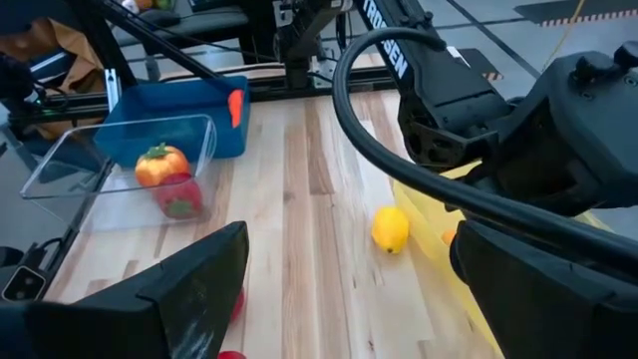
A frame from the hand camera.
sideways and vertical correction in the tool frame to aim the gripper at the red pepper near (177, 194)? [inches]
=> 8.3 inches left and 4.5 inches down.
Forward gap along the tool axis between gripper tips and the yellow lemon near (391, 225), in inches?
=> 11.1 inches.
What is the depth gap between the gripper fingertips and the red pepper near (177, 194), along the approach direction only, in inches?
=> 12.2 inches.
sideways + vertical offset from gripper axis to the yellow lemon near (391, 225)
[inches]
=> 3.0 inches right and 5.8 inches down.
